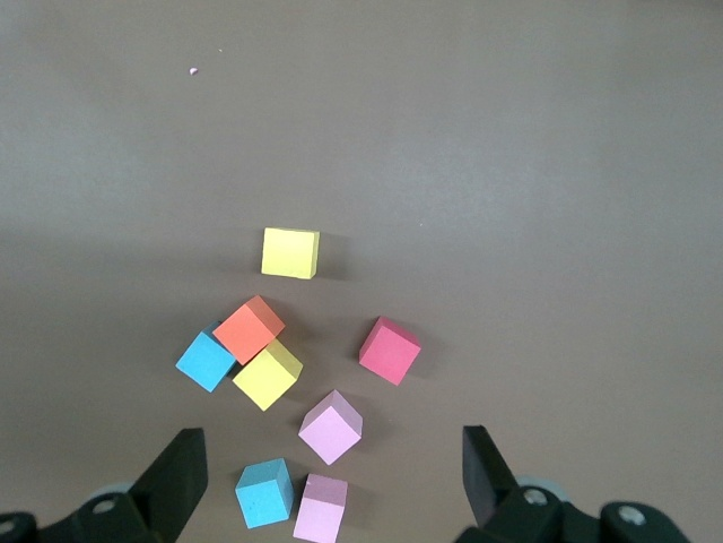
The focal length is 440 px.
Which direction, right or left, do you sweep the matte pink block near (390, 350) to get it farther from the gripper, as the camera sees it?
Answer: right
After rotating the image 180 degrees, would the yellow foam cube near (289, 249) be shown higher than the lilac-pink block near (330, 430)?
Answer: no
